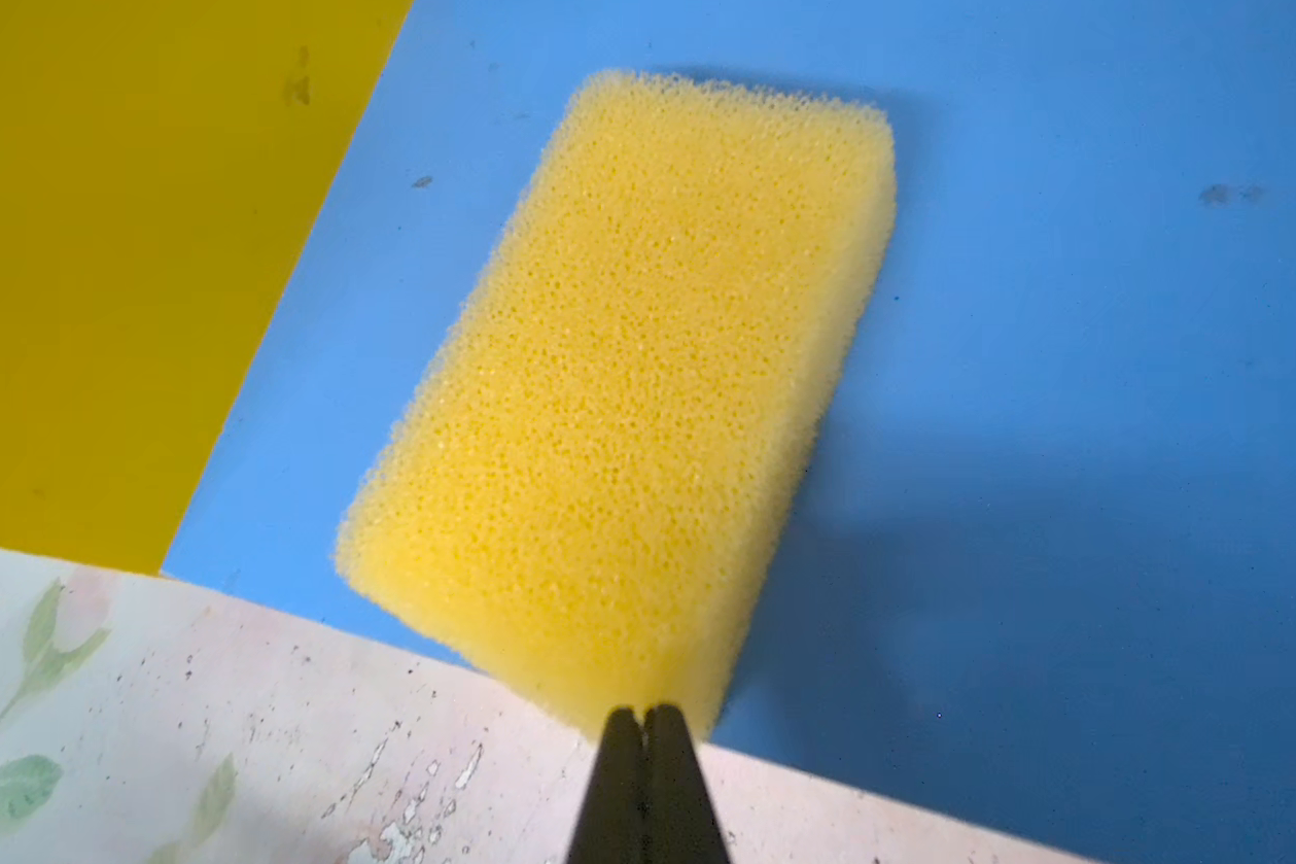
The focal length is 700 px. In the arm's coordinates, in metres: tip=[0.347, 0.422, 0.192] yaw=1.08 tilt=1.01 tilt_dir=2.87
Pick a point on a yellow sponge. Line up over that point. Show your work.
Yellow sponge: at (626, 384)
Spot straight below the gripper: (688, 745)
Error right in the picture ≈ -0.001 m
Error up in the picture ≈ 0.052 m
Picture right, in the arm's axes = (cos(yaw), sin(yaw)) = (cos(1.08), sin(1.08)) = (0.471, 0.882)
Picture up, in the arm's axes = (-sin(yaw), cos(yaw)) = (-0.882, 0.471)
Move = error right × picture right + error up × picture up = -0.001 × (0.471, 0.882) + 0.052 × (-0.882, 0.471) = (-0.046, 0.024) m
Target = tip + move = (0.347, 0.422) + (-0.046, 0.024) = (0.301, 0.446) m
Length of the move = √((-0.046)² + 0.024²) = 0.052 m
Lined up before moving (within 0.02 m)? 0.052 ≥ 0.02, so no
